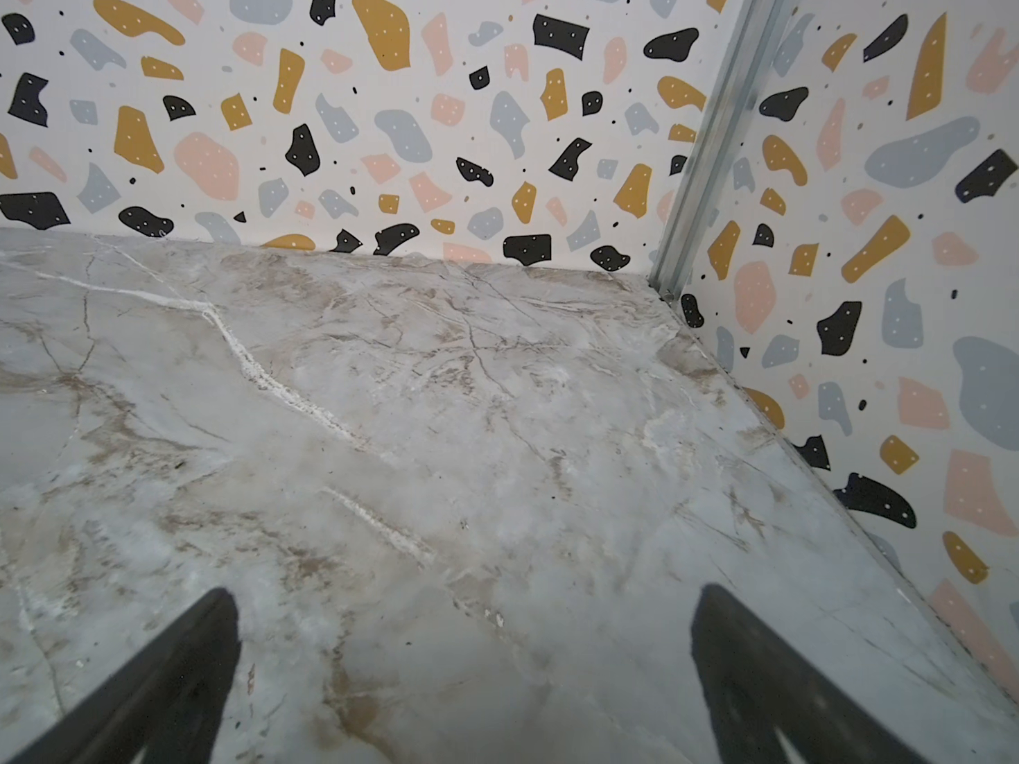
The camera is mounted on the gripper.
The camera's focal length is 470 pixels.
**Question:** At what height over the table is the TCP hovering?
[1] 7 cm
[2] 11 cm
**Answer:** [2]

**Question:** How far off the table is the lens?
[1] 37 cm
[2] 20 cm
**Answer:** [2]

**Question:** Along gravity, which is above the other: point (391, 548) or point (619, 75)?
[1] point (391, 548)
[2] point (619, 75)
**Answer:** [2]

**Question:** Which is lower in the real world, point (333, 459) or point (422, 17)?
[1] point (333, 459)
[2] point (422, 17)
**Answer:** [1]

